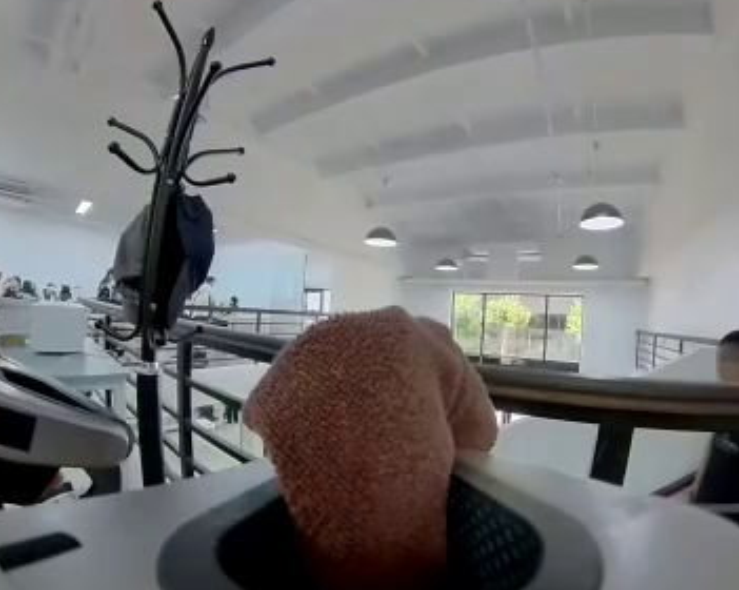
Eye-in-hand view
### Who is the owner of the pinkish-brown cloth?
The photo cannot show that.

### At what distance from the camera does the surface at x=434, y=388 appear in cm? Leave out the unit.
8

### which is deeper the surface at x=192, y=112 or the cloth at x=363, y=399
surface at x=192, y=112

### which is deeper the surface at x=230, y=506 or the surface at x=87, y=359
surface at x=87, y=359

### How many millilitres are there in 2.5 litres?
2,500 millilitres.

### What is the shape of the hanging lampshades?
Dome-shaped.

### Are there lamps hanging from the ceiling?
Yes, several lamps hang from the ceiling.

### Find the depth of the surface at x=335, y=333. In cm, please. Leave out the unit.
8

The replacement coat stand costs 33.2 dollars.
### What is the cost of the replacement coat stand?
33.2 dollars.

